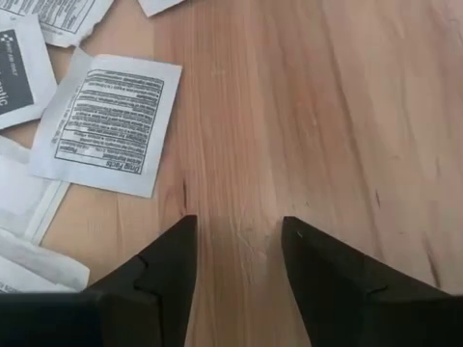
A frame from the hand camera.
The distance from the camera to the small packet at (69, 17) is 13.5 cm.
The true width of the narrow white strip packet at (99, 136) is 4.8 cm.
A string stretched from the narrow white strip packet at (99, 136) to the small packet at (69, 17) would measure 5.9 cm.
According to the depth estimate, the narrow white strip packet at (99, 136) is 12.0 cm from the camera.
